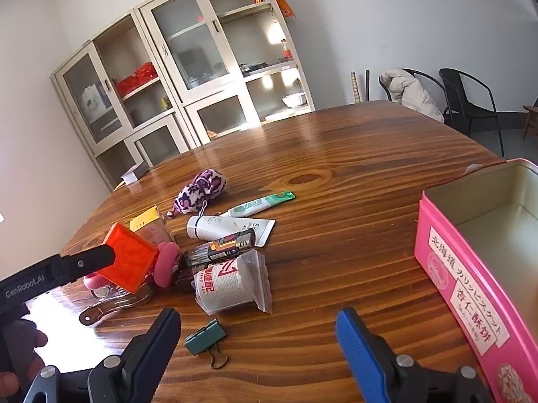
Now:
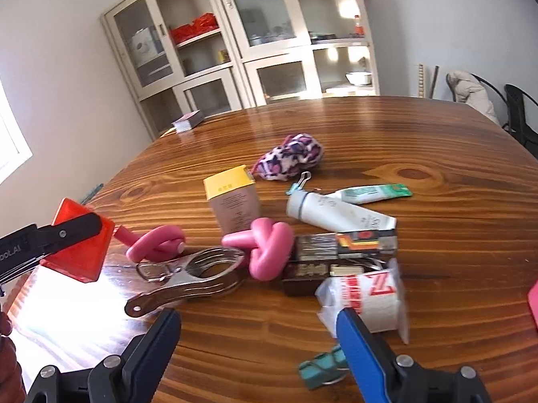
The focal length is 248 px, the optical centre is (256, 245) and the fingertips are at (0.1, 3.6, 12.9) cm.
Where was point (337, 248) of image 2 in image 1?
[208, 252]
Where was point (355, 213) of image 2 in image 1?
[237, 224]
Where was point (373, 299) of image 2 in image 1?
[221, 278]
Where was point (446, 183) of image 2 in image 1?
[334, 178]
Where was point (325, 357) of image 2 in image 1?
[203, 330]
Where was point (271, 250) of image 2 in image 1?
[160, 264]
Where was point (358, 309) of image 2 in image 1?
[211, 288]
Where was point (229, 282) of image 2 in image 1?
[147, 292]
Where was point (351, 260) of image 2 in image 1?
[221, 258]
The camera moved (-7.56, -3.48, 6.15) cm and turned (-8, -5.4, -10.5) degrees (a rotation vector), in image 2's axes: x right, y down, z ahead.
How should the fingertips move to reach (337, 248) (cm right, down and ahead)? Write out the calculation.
Same point in image 1: (208, 252)
Lens distortion: small
With the camera's turn undone = (208, 252) rotated by (8, 5.4, 10.5) degrees = (234, 211)
Shift in x = 234 - 337 = -103 px
Pixels from centre = 234 - 256 = -22 px
Depth = (focal length · move right - pixels from centre · move ahead) / shift = (248 · (-7.56) - (-22) · 6.15) / (-103) = (-1874.88 - (-135.3)) / (-103) = -1739.58 / (-103) = 16.9 cm
Right of the camera ≈ 5.7 cm
Down from the camera ≈ 0.2 cm
From the fingertips = (right, down, depth) - fingertips = (5.7, 0.2, 16.9) - (0.1, 3.6, 12.9) = (5.6, -3.4, 4.0) cm
Between the fingers? no
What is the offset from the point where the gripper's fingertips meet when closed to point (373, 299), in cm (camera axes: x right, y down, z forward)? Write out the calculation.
Same point in image 1: (221, 278)
Lens distortion: too large to triangulate
Depth ≈ 12.4 cm
Right of the camera ≈ 6.5 cm
Down from the camera ≈ 3.0 cm
From the fingertips = (right, down, depth) - fingertips = (6.5, 3.0, 12.4) - (0.1, 3.6, 12.9) = (6.4, -0.6, -0.5) cm
Between the fingers? no
